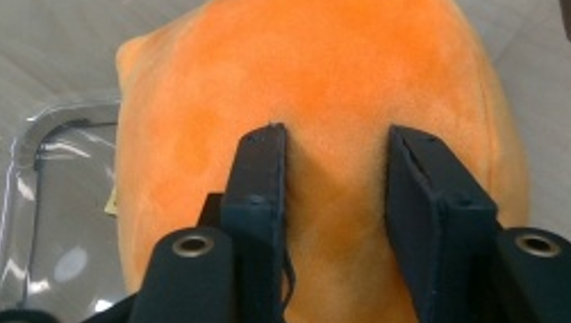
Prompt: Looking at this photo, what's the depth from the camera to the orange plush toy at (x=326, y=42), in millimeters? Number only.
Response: 115

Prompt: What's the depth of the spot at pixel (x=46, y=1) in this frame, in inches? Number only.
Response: 10.2

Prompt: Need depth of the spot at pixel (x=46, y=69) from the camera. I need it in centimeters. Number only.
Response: 24.8

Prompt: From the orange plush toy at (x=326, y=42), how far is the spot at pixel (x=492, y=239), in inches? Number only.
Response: 2.4

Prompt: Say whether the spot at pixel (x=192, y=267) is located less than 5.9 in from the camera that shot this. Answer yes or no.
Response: Yes.

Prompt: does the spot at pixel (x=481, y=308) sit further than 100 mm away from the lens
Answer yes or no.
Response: No.

